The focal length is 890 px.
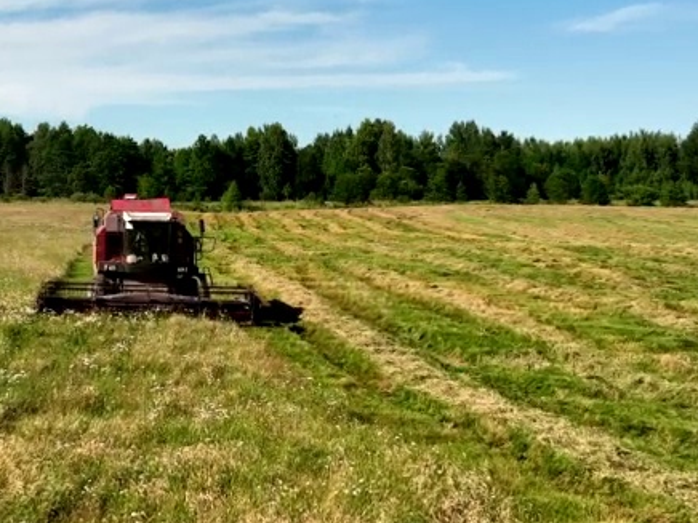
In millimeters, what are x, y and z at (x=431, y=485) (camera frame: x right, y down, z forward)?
(938, 2986, 12745)

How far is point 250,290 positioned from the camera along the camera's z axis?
91.6ft

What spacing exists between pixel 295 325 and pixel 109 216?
7277 millimetres

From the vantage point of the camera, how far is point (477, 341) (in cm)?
2578

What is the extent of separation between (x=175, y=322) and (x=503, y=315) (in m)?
10.7

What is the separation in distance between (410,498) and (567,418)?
22.6 ft

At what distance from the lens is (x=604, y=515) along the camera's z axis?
42.7 feet

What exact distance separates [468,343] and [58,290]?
41.5ft

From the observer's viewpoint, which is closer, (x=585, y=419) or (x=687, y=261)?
(x=585, y=419)

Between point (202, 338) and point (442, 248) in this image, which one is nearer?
point (202, 338)

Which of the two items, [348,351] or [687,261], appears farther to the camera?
[687,261]

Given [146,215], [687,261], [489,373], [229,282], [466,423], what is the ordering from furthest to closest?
[687,261] → [229,282] → [146,215] → [489,373] → [466,423]

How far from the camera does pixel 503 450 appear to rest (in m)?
16.0

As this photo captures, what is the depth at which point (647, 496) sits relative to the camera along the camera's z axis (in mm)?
13896

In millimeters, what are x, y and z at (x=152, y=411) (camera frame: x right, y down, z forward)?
(-3434, 2631, 15178)

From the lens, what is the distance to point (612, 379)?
21611mm

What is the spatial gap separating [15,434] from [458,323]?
17594 millimetres

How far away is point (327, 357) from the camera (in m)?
23.4

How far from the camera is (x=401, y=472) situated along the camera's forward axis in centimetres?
1309

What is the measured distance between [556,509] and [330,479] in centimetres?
291

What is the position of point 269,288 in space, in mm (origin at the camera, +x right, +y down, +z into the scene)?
(-3463, 1138, 36930)

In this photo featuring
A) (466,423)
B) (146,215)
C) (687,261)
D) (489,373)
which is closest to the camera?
(466,423)

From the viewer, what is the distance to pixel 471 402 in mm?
18879
